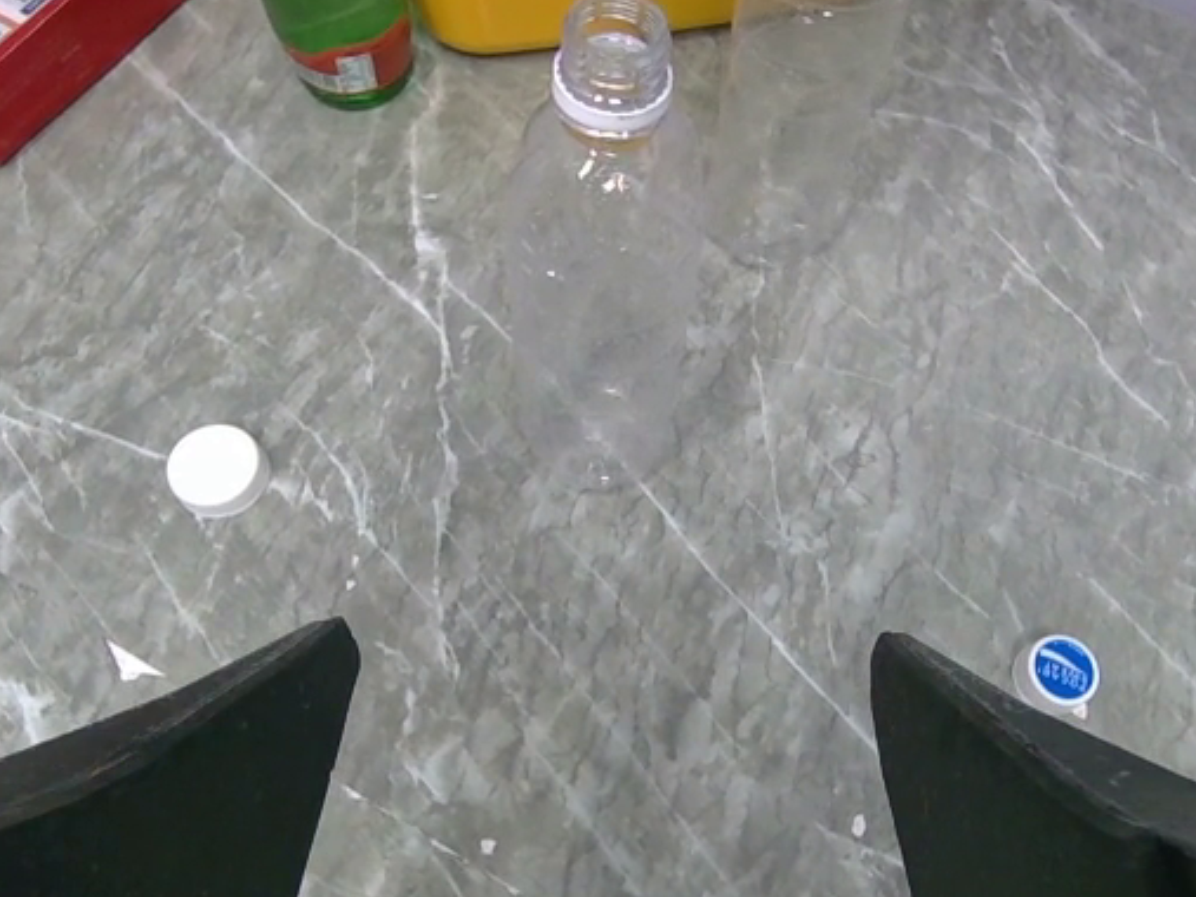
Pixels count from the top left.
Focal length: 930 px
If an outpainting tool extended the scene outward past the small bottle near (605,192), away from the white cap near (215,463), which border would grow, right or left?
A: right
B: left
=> A
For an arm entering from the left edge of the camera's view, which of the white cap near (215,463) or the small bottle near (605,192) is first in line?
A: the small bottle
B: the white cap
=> B
